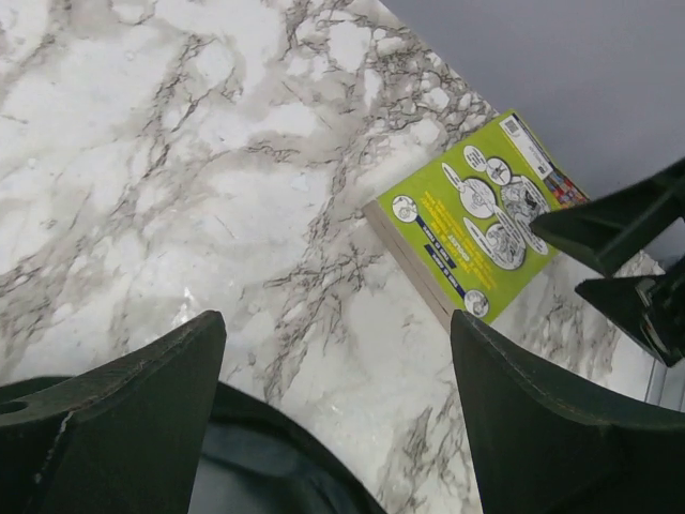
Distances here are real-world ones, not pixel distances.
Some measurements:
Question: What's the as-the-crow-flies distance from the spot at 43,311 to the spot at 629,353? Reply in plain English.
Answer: distance from the spot at 43,311 to the spot at 629,353 is roughly 19.6 inches

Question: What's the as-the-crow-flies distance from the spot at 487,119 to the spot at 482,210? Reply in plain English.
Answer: distance from the spot at 487,119 to the spot at 482,210 is roughly 4.9 inches

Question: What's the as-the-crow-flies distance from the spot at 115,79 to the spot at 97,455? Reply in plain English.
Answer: distance from the spot at 115,79 to the spot at 97,455 is roughly 12.4 inches

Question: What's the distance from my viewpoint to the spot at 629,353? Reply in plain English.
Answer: The z-distance from the camera to the spot at 629,353 is 17.7 inches.

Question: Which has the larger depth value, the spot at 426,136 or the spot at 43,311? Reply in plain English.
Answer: Comparing the spot at 426,136 with the spot at 43,311, the object at greater depth is the spot at 426,136.

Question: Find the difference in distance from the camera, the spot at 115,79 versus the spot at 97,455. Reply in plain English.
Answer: With the spot at 97,455 set to zero depth, the spot at 115,79 sits at 9.8 inches.

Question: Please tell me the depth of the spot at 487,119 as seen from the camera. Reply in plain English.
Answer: The spot at 487,119 has a depth from the camera of 18.1 inches.

